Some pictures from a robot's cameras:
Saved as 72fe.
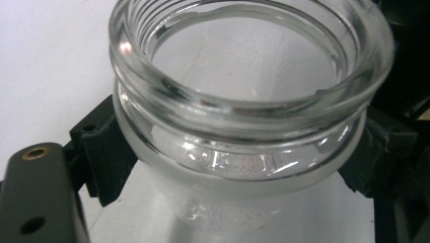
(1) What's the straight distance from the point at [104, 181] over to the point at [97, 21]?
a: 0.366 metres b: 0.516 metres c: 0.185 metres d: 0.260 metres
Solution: d
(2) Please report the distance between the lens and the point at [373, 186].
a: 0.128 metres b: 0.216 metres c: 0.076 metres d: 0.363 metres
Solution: c
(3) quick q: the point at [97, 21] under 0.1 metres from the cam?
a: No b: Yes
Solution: a
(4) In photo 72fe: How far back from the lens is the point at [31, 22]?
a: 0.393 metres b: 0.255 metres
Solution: b
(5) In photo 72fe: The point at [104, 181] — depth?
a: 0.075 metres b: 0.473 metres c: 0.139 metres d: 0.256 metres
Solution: a
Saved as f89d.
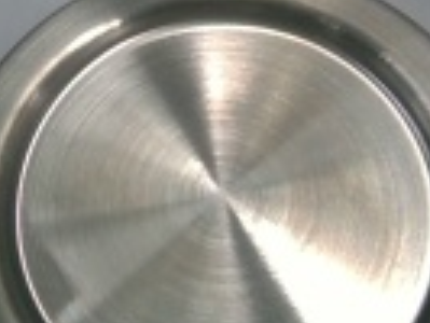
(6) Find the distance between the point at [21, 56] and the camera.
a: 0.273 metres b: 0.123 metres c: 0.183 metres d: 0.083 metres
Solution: d
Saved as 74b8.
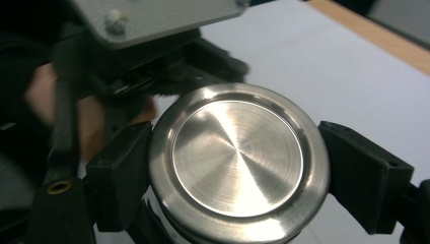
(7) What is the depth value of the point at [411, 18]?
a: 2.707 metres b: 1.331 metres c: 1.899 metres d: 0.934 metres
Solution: b
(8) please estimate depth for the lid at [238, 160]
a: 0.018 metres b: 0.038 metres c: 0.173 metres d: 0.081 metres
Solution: d
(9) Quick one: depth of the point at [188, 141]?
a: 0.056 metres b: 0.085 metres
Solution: b
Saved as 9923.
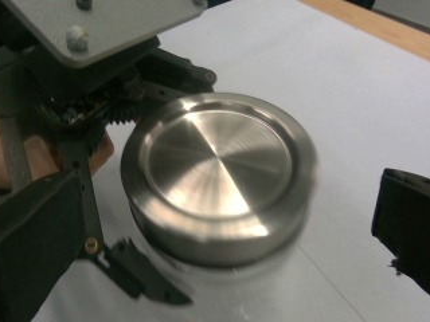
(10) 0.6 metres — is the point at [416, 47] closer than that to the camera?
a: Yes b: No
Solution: a
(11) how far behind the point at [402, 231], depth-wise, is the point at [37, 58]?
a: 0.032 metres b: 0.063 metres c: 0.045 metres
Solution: c
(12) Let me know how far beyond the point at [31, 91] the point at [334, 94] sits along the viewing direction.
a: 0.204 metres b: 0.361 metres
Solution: a
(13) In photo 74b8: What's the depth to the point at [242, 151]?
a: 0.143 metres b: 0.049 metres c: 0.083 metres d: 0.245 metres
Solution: c
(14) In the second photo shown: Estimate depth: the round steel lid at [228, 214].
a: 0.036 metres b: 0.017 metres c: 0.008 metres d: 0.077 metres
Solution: d
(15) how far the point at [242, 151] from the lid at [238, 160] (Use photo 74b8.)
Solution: 0.004 metres.
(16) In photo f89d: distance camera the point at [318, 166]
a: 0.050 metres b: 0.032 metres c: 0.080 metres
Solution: c
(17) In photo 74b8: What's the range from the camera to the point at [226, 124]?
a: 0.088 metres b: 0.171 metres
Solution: a
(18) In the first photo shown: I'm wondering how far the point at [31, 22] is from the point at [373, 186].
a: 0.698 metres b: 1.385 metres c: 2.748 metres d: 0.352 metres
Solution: d
